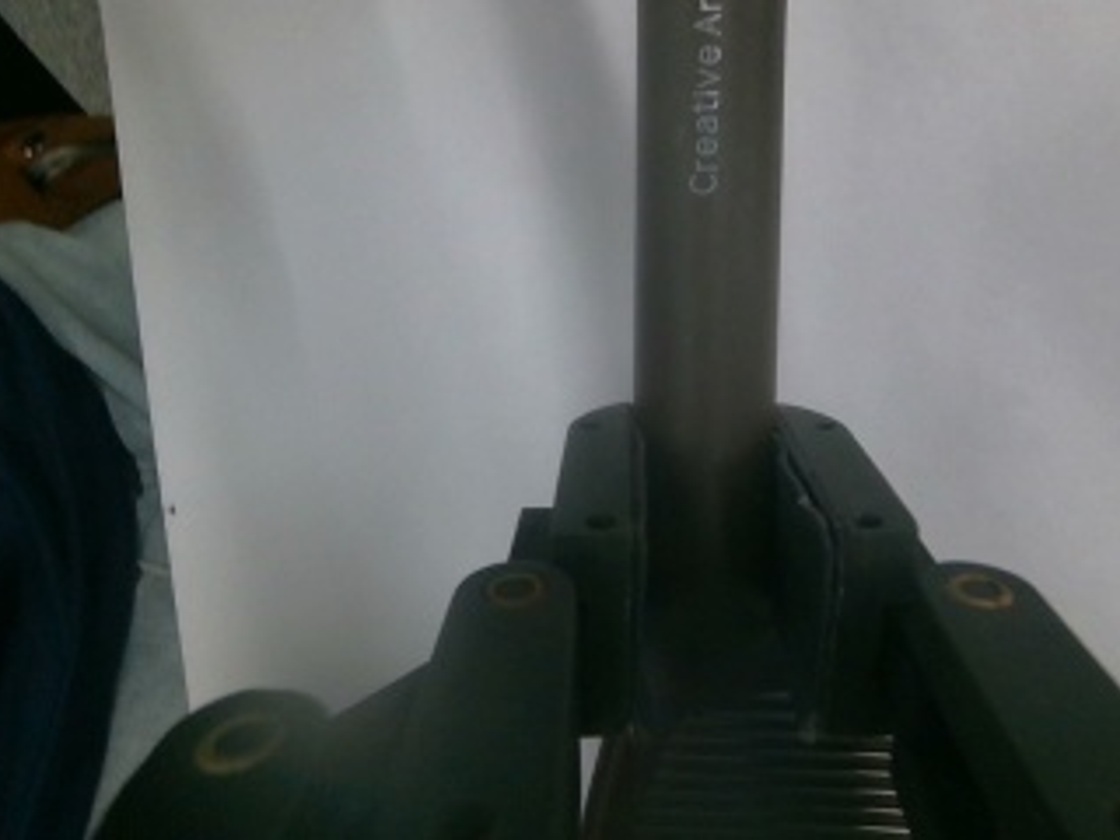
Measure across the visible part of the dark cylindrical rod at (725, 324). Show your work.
True size ≈ 1.4 cm
Endpoints: (639, 324), (776, 325)
Size in pixels = sqrt((776 - 639)^2 + (325 - 324)^2) = 137 px
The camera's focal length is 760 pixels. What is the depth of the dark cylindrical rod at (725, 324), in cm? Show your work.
Distance = focal length * true size / size in pixels = 760 * 1.4 / 137 = 7.8 cm
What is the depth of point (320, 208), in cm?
18.5
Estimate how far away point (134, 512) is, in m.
0.274
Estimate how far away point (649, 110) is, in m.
0.077
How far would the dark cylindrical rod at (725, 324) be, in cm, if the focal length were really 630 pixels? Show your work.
Distance = focal length * true size / size in pixels = 630 * 1.4 / 137 = 6.4 cm
